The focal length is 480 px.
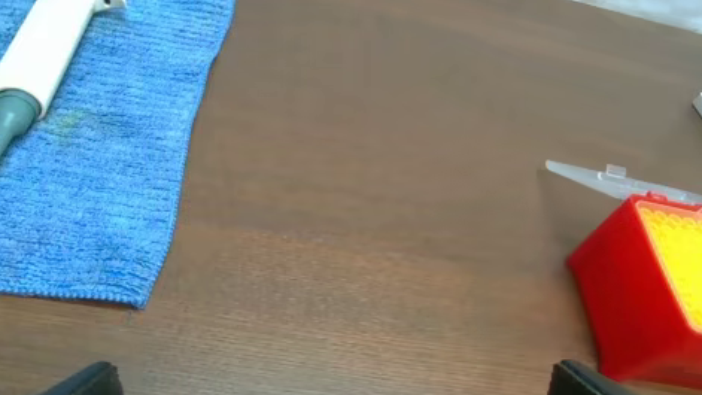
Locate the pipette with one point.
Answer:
[39, 52]

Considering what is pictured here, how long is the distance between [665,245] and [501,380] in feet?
0.357

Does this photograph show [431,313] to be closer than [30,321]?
No

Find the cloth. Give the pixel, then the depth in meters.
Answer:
[112,167], 0.259 meters

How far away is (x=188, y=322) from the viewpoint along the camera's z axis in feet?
0.719

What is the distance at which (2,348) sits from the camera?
190mm

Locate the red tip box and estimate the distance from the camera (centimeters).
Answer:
(699,301), 23.4 centimeters

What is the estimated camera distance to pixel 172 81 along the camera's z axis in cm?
31.6

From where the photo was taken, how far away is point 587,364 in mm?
266

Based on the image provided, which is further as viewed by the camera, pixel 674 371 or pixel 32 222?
pixel 674 371

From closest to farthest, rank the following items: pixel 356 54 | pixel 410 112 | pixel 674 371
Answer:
pixel 674 371 → pixel 410 112 → pixel 356 54

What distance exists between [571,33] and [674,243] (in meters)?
0.351

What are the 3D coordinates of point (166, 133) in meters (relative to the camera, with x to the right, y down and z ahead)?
(-0.110, -0.038, 0.283)

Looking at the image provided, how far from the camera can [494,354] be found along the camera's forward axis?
253mm

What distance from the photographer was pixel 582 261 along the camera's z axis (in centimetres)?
29.9

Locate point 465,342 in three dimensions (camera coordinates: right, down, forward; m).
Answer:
(0.060, 0.076, 0.253)

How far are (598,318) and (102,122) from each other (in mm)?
307

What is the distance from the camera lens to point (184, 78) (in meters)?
0.320

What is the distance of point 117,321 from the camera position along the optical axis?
21.0cm

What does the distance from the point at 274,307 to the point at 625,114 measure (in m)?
0.383
